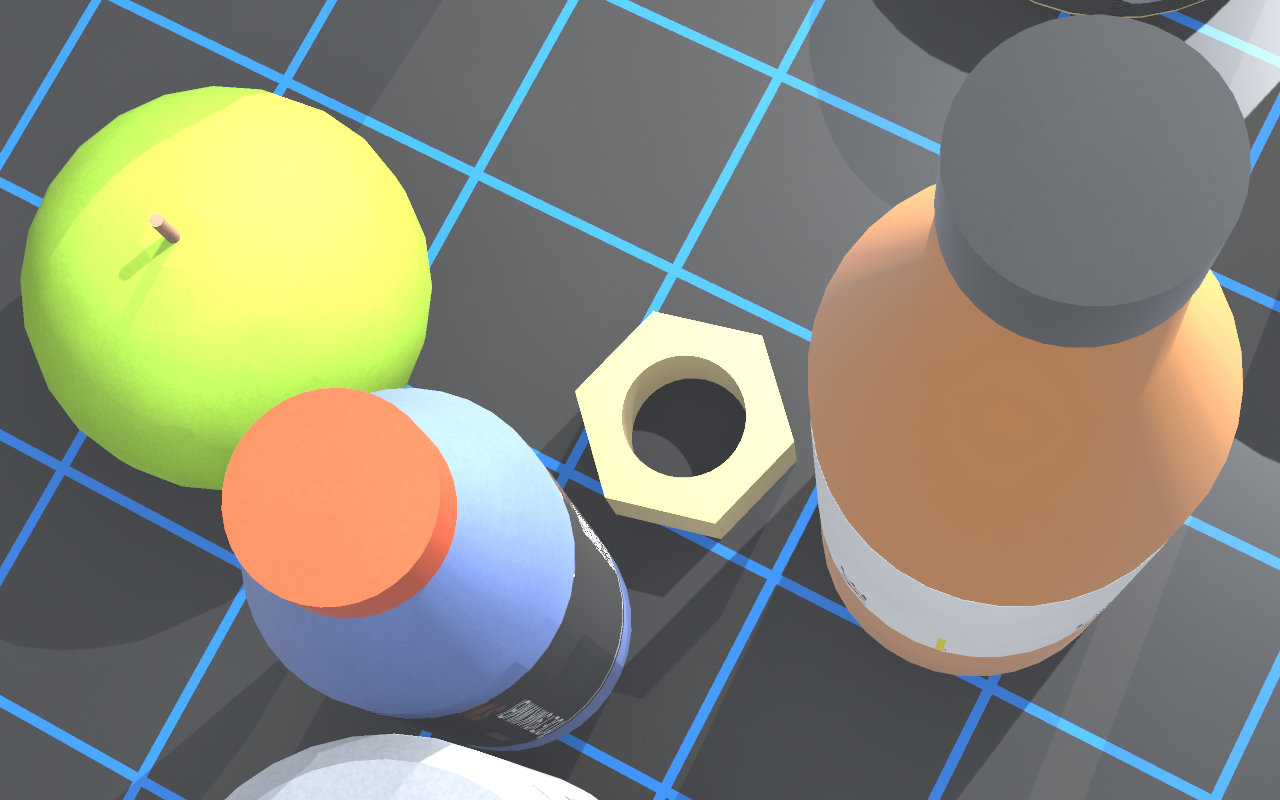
<question>What's the depth of the bottle near (x=424, y=566) in this frame?</question>
<answer>29.6 cm.</answer>
<question>If I'm looking through this camera, how far away is pixel (x=822, y=441)?</question>
<answer>30.4 cm.</answer>
<question>distance camera the nut near (x=660, y=365)</question>
<answer>43.5 cm.</answer>
<question>Looking at this photo, what's the depth of pixel (x=1097, y=386)?</question>
<answer>24.6 cm.</answer>
<question>distance the bottle near (x=424, y=566) and pixel (x=947, y=279)</question>
<answer>9.3 cm.</answer>
